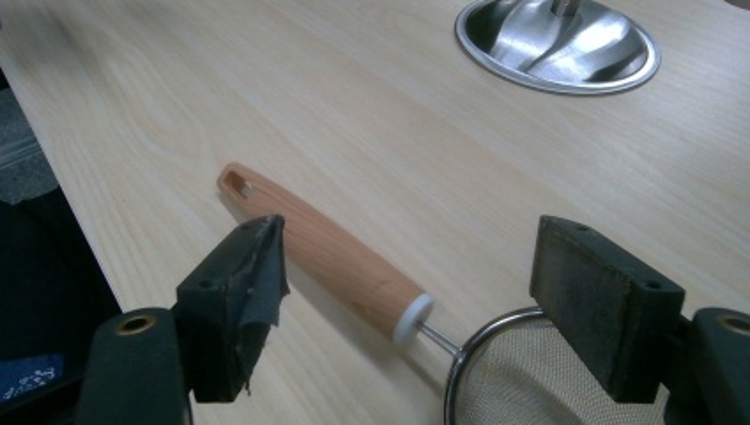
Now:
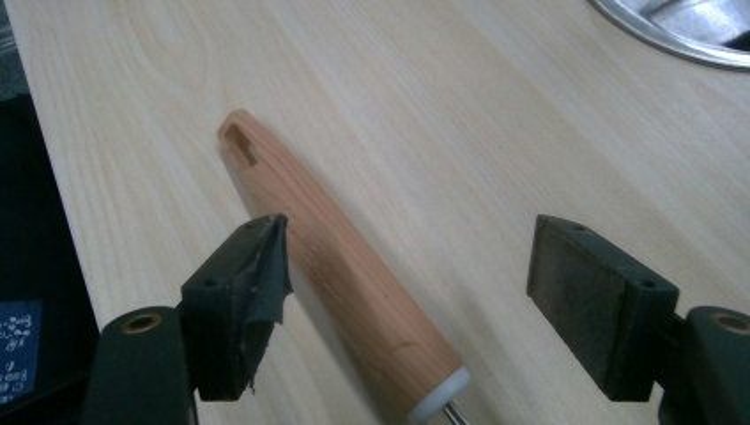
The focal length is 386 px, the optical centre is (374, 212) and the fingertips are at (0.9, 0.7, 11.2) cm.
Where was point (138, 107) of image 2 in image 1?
[148, 175]
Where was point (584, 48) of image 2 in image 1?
[483, 95]
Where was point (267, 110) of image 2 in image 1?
[252, 164]
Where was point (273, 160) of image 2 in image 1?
[266, 188]
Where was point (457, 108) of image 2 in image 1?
[396, 144]
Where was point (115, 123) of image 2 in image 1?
[130, 188]
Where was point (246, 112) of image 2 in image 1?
[238, 163]
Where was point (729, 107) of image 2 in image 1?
[606, 129]
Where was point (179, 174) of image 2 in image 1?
[188, 217]
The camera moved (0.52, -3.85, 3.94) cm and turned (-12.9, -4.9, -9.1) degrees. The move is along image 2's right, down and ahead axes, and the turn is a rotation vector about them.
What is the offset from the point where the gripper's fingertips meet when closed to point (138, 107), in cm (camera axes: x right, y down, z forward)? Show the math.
Match in image 1: (148, 175)
Lens distortion: small
Without the rotation = (148, 175) rotated by (12.9, 4.9, 9.1) degrees = (194, 54)
Parallax in x = 194 − 138 = 56 px
Pixels from centre = 194 − 374 = -180 px
Depth = (focal length × move right − pixels from centre × move ahead) / parallax = (386 × 0.52 − (-180) × 3.94) / 56 = (200.72 − (-709.2)) / 56 = 909.92 / 56 = 16.2 cm
Right of the camera = (x − centre x) × depth / focal length = (138 − 374) × 16.2 / 386 = -9.9 cm
Down from the camera = (y − centre y) × depth / focal length = (107 − 212) × 16.2 / 386 = -4.4 cm
Offset = (right, down, depth) − fingertips = (-9.9, -4.4, 16.2) − (0.9, 0.7, 11.2) = (-10.8, -5.1, 5.0) cm
Between the fingers? no
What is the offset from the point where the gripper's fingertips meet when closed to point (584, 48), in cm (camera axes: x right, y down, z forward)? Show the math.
Match in image 1: (483, 95)
Lens distortion: small
Without the rotation = (483, 95) rotated by (12.9, 4.9, 9.1) degrees = (560, 11)
Parallax in y = 11 − 48 = -37 px
Pixels from centre = 11 − 212 = -201 px
Depth = (focal length × move down − pixels from centre × move ahead) / parallax = (386 × (-3.85) − (-201) × 3.94) / (-37) = (-1486.1 − (-791.94)) / (-37) = -694.16 / (-37) = 18.8 cm
Right of the camera = (x − centre x) × depth / focal length = (584 − 374) × 18.8 / 386 = 10.2 cm
Down from the camera = (y − centre y) × depth / focal length = (48 − 212) × 18.8 / 386 = -8.0 cm
Offset = (right, down, depth) − fingertips = (10.2, -8.0, 18.8) − (0.9, 0.7, 11.2) = (9.3, -8.7, 7.6) cm
Between the fingers? no
